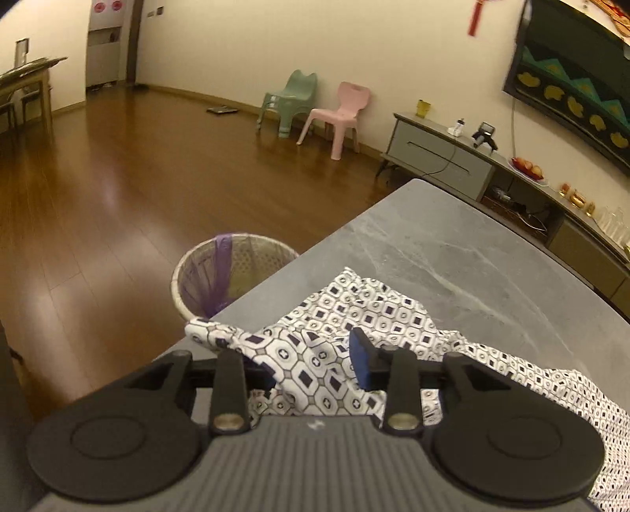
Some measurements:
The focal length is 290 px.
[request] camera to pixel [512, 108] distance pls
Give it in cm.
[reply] 129.8 cm.
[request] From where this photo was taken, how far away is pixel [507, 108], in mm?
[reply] 1318 mm.
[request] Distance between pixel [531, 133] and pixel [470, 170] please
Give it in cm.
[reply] 55.7 cm.
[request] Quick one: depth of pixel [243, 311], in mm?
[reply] 270 mm.
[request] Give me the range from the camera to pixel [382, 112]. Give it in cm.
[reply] 182.8 cm.
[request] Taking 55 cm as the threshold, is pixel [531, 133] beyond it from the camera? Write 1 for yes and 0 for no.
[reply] 1
